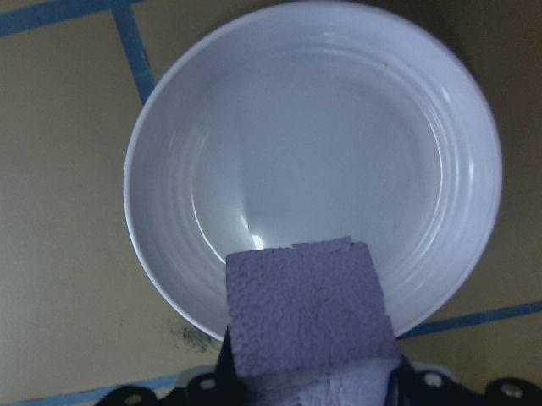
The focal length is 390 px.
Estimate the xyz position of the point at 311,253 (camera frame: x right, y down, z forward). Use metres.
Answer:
(0.013, 0.020, 0.146)

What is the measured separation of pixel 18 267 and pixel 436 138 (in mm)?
260

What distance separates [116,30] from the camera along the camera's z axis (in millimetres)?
195

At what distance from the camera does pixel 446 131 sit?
210mm

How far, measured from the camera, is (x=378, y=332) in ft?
0.396

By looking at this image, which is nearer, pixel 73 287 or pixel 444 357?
pixel 73 287

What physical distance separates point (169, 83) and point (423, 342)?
0.239 metres

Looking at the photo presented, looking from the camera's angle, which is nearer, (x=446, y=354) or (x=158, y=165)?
(x=158, y=165)

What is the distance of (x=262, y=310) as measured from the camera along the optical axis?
0.423 feet

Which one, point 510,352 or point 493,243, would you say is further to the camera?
point 510,352

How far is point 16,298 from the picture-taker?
250 millimetres

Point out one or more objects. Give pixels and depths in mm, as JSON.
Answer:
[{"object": "plate", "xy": [315, 135], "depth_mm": 215}, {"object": "block", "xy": [306, 315], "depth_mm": 126}]

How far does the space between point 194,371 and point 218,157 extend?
16.1 cm

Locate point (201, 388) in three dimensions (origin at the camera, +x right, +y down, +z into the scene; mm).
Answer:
(-21, 53, 110)

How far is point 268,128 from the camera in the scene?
0.694 ft

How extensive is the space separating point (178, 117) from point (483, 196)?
0.551 ft

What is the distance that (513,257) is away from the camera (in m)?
0.254

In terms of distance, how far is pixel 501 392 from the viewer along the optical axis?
0.102 meters
